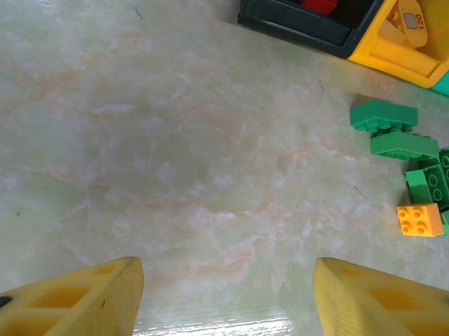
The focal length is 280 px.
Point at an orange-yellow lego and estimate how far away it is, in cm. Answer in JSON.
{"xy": [419, 220], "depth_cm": 28.1}
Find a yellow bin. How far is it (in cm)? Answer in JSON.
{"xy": [404, 43], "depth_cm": 30.4}
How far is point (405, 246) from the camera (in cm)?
30.0
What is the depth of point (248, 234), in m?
0.238
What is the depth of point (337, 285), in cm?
7.5
